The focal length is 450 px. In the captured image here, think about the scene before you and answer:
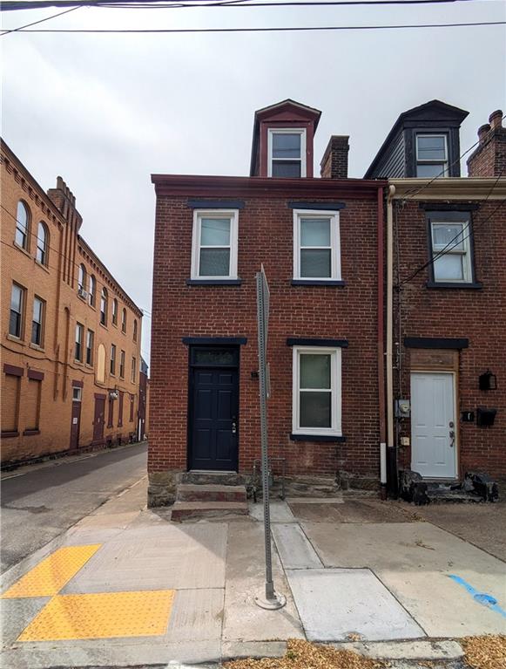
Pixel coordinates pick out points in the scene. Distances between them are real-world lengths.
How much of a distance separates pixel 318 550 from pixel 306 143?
832cm

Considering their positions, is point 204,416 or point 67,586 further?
point 204,416

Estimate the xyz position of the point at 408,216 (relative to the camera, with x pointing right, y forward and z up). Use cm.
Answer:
(313, 910, 238)

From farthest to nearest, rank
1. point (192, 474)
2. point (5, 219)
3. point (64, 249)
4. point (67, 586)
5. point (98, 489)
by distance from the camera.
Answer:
1. point (64, 249)
2. point (5, 219)
3. point (98, 489)
4. point (192, 474)
5. point (67, 586)

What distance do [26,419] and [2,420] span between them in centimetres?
158

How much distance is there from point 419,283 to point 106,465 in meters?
13.3

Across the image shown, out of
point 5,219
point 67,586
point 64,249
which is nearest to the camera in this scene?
point 67,586

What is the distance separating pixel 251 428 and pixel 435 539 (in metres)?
3.52

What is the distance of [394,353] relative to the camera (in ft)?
28.5

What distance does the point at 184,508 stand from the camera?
7.02 metres

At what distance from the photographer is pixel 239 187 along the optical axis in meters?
8.95

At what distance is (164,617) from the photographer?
3.94 m

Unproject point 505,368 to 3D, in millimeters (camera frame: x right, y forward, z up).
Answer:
(4857, 8668, -652)

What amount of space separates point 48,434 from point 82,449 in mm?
4430

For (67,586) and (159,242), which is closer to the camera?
(67,586)

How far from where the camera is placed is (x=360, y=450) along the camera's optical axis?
27.4 feet

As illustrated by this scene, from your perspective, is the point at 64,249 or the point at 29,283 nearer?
the point at 29,283

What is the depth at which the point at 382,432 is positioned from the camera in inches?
329

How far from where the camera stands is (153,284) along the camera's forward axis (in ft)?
28.6

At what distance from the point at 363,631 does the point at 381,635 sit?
140mm

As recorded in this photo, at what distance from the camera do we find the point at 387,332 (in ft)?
28.3

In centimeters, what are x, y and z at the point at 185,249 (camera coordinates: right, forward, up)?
(-133, 881, 165)

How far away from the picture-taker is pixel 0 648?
3.53 meters
